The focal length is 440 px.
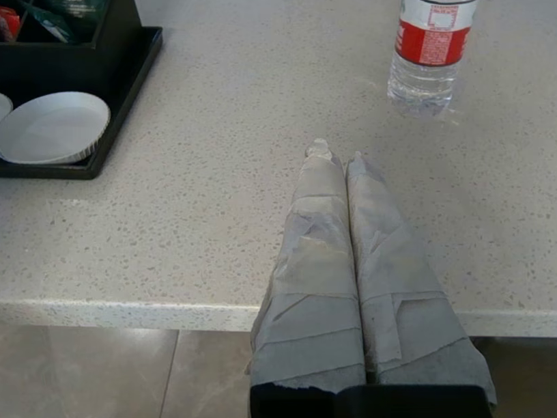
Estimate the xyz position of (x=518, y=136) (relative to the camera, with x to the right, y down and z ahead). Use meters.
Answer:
(0.219, -0.066, 0.398)

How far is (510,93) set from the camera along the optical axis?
0.437 m

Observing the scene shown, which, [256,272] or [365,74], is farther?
[365,74]

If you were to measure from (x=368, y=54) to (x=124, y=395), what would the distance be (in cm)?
89.1

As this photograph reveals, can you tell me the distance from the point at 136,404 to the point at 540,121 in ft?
3.114

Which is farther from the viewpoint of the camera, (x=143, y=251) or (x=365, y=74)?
(x=365, y=74)

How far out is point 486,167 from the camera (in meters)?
0.374

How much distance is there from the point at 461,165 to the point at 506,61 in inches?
7.23

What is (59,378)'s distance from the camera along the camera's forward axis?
102.9cm

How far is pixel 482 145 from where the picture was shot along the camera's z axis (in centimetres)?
39.1

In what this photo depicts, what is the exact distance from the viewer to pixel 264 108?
42.8 centimetres

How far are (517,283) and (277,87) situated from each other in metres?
0.284

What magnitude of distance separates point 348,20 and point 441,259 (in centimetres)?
34.4

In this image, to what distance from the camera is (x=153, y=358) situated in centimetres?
104.3

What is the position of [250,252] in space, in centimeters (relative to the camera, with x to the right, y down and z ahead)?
(-2.2, 3.3, 32.4)

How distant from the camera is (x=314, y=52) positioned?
19.27 inches

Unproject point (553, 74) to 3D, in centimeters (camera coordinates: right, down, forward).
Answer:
(29.2, -14.3, 45.8)

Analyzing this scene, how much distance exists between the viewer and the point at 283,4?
1.844 feet

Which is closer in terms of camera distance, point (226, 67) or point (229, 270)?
point (229, 270)

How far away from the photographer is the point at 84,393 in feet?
3.288

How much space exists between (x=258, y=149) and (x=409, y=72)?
0.542ft
